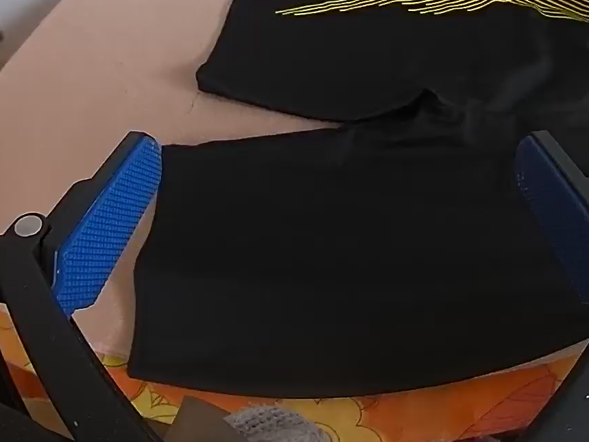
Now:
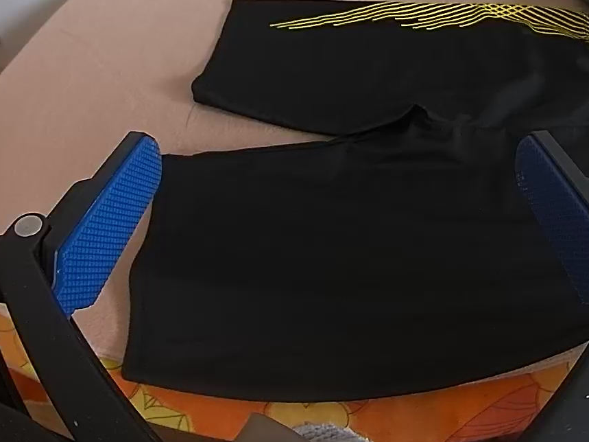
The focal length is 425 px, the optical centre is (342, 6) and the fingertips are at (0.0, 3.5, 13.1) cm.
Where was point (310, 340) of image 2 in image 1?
[316, 334]
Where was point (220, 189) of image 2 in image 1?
[224, 179]
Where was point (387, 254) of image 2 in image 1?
[395, 243]
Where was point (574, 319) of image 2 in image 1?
[583, 310]
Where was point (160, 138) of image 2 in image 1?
[161, 133]
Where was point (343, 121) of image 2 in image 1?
[350, 108]
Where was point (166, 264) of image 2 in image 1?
[167, 258]
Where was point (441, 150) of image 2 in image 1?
[449, 136]
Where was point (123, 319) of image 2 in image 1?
[129, 314]
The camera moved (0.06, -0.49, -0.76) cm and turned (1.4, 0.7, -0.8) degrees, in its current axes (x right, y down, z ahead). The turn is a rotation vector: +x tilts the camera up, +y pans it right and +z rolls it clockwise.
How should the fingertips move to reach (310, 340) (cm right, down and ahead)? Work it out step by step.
Match in image 1: (316, 334)
Lens distortion: too large to triangulate
Estimated depth ≈ 18.3 cm
Right of the camera ≈ -1.8 cm
Down from the camera ≈ 18.7 cm
Offset = (right, down, depth) - fingertips = (-1.8, 18.7, 18.3) - (0.0, 3.5, 13.1) = (-1.8, 15.2, 5.2) cm
Between the fingers? no
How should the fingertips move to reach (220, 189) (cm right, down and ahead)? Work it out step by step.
Match in image 1: (224, 179)
Lens distortion: too large to triangulate
Estimated depth ≈ 27.4 cm
Right of the camera ≈ -8.7 cm
Down from the camera ≈ 13.1 cm
Offset = (right, down, depth) - fingertips = (-8.7, 13.1, 27.4) - (0.0, 3.5, 13.1) = (-8.7, 9.6, 14.3) cm
Between the fingers? no
